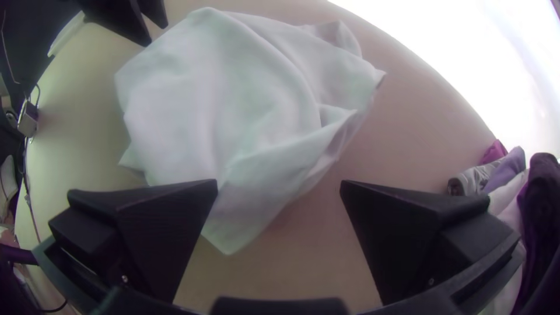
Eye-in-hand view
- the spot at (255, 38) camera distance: 15.8 cm.
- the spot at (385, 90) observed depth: 23.6 cm.
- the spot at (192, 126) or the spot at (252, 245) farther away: The spot at (252, 245).
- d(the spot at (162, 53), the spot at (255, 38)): 10.0 cm.
